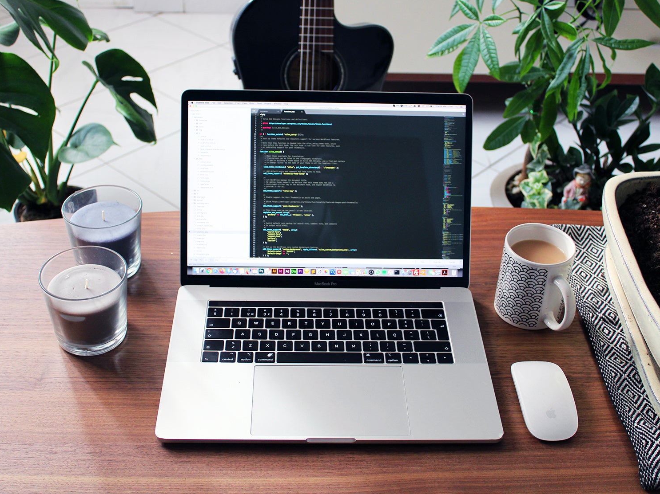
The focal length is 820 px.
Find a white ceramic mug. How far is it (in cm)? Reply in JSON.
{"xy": [536, 280], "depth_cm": 91.7}
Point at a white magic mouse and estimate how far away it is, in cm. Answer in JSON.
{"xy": [545, 400], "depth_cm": 85.9}
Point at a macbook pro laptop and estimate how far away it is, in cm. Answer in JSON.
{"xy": [325, 272], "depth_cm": 96.1}
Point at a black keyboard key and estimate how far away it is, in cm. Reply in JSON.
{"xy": [319, 358], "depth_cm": 89.3}
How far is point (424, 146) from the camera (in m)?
0.948
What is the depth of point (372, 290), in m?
0.965
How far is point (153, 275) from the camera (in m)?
1.009
